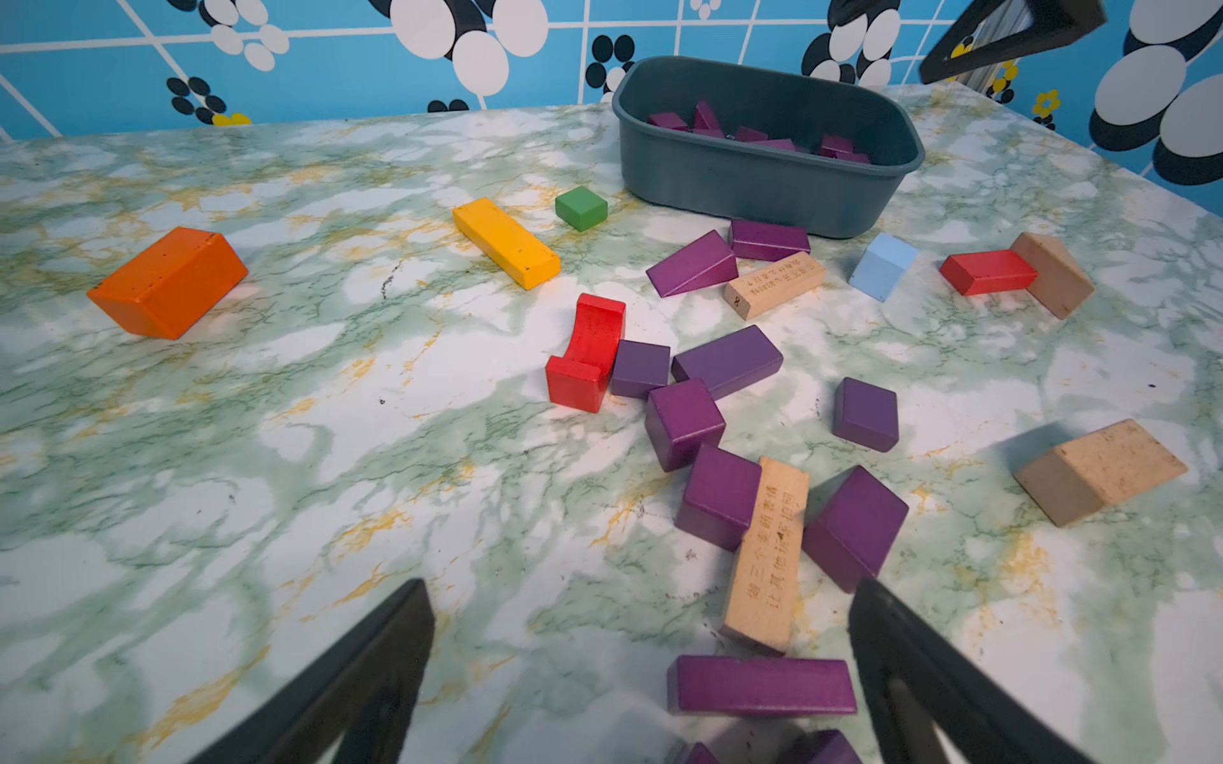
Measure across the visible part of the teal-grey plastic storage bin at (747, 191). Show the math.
Actual size ≈ 21.0 cm
Edge pixels: (618, 122), (908, 173)
Size in the image = √((908 - 618)² + (173 - 122)²) = 294 px
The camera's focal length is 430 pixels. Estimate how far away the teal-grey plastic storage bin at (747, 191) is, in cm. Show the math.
Distance from the camera = focal length × actual size / size in the image = 430 × 21.0 / 294 = 30.7 cm
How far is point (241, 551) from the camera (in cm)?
18.2
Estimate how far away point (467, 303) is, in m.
0.283
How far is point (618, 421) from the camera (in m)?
0.236
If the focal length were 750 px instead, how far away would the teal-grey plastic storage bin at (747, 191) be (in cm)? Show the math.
Distance from the camera = focal length × actual size / size in the image = 750 × 21.0 / 294 = 53.6 cm
